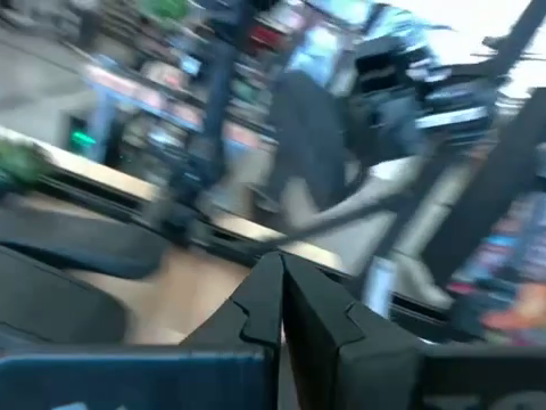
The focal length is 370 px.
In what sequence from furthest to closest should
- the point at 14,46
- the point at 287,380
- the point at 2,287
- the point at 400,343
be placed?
the point at 14,46 → the point at 287,380 → the point at 2,287 → the point at 400,343

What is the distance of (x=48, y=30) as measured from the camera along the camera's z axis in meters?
4.455

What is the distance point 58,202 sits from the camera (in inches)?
23.15

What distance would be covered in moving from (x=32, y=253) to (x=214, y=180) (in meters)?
0.289

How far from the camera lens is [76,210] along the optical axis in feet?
1.941

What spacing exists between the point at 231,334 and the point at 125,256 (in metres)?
0.381

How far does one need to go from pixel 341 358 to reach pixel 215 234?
0.621 metres

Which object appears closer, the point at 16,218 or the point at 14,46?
the point at 16,218

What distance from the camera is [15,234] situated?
0.393 m

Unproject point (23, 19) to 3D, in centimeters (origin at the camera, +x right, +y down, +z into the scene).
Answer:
(-309.1, -228.9, 437.4)

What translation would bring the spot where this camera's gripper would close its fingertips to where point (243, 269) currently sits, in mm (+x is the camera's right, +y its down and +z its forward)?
(-57, 95, 547)

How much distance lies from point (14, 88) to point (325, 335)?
395.8 centimetres

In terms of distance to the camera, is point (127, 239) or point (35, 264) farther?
point (127, 239)

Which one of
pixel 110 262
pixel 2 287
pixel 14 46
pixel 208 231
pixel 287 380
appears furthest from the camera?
pixel 14 46

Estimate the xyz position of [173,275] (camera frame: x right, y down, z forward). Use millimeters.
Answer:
(-154, 108, 560)

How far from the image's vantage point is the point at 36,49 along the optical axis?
4103 millimetres

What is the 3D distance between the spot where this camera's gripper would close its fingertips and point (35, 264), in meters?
0.352

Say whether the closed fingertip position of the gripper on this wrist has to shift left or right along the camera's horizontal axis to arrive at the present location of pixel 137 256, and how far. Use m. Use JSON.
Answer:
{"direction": "left", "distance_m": 0.159}

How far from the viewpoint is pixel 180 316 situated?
0.491 metres

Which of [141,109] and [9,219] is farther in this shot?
[141,109]

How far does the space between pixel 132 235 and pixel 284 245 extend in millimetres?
308

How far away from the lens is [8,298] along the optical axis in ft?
1.043

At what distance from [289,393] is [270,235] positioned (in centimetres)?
31.5

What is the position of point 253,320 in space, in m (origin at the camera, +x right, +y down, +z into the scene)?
(-0.004, 0.021, 0.066)

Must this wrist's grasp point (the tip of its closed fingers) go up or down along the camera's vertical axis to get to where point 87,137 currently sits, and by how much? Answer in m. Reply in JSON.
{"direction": "up", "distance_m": 0.373}

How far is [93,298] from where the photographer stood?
0.355 m

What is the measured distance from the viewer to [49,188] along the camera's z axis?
0.591m
